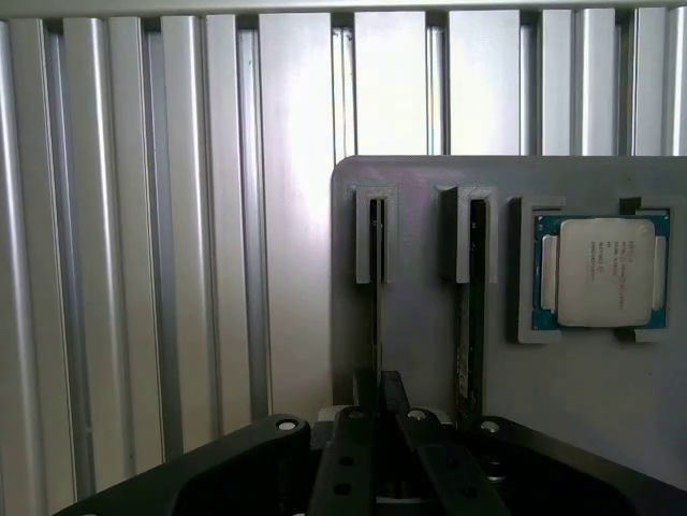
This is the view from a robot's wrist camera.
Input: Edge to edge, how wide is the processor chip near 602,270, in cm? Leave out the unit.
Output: 3.8
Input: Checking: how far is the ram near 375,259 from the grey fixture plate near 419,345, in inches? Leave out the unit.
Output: 1.8
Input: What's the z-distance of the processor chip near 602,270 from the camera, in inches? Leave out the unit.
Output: 6.3
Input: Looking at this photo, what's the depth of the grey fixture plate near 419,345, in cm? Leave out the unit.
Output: 17.4
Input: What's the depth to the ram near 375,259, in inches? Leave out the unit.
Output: 6.0
